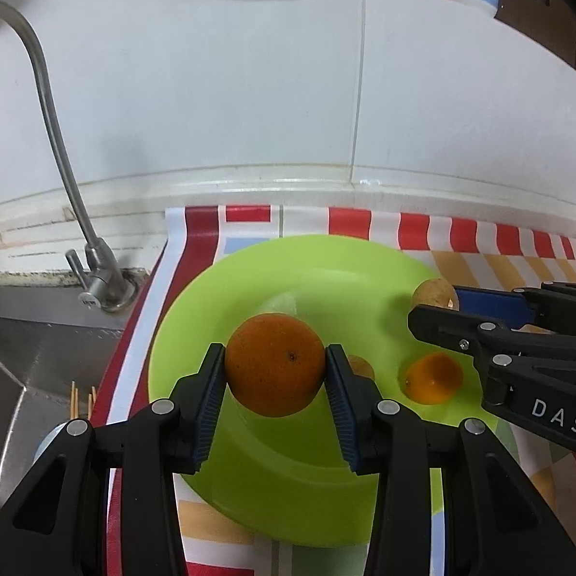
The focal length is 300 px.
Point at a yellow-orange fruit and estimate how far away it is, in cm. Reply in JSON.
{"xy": [274, 356], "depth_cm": 10.6}
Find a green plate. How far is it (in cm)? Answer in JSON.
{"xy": [279, 476], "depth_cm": 12.1}
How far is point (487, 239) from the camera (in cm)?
27.2
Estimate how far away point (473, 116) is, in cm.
21.1
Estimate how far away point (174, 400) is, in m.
0.084
